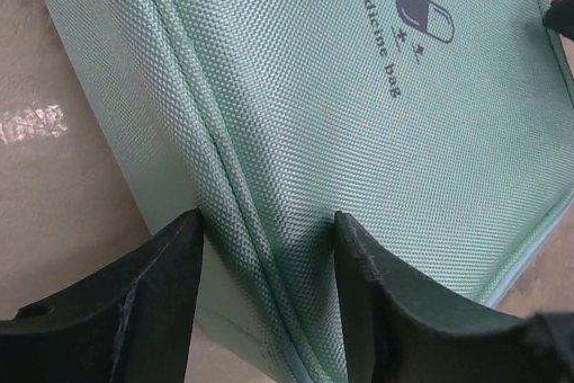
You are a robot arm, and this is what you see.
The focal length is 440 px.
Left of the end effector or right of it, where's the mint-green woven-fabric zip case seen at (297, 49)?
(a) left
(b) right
(b)
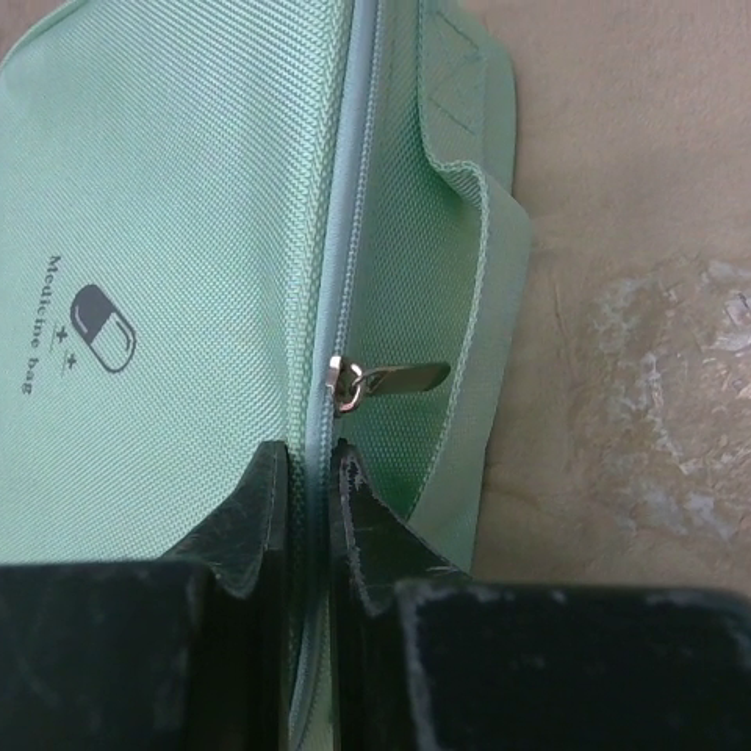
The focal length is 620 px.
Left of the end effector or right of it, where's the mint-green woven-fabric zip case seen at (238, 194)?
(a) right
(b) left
(b)
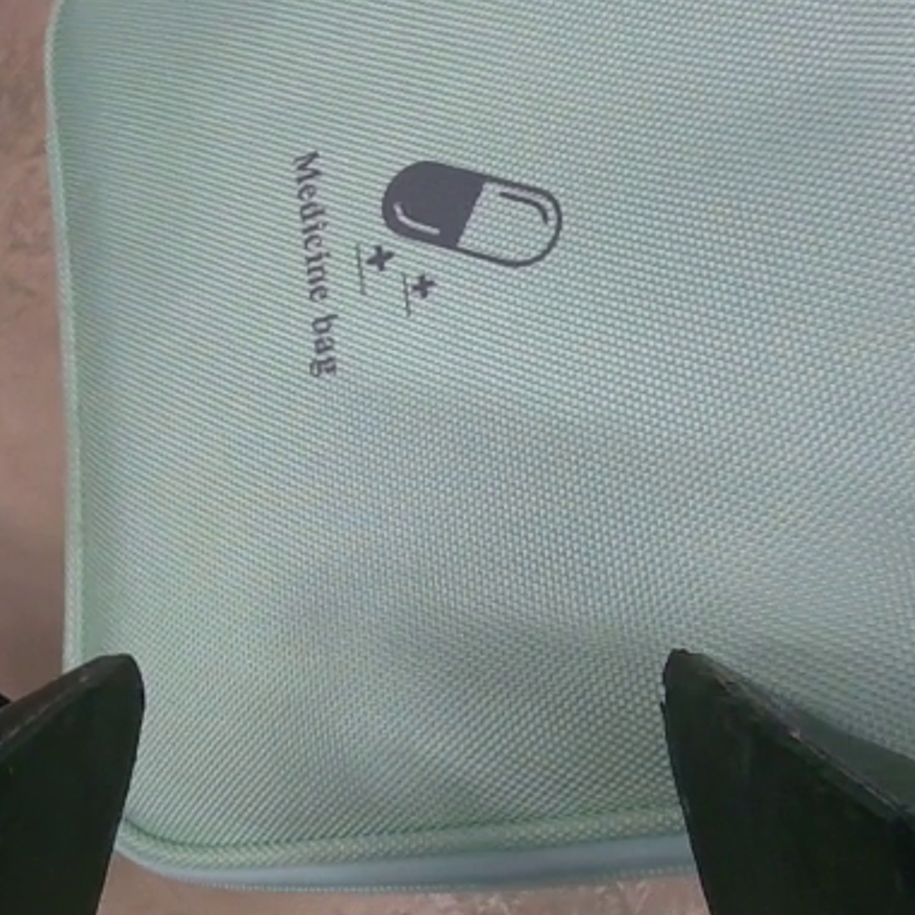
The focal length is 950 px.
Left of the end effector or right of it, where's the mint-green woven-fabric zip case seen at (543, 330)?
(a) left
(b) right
(b)
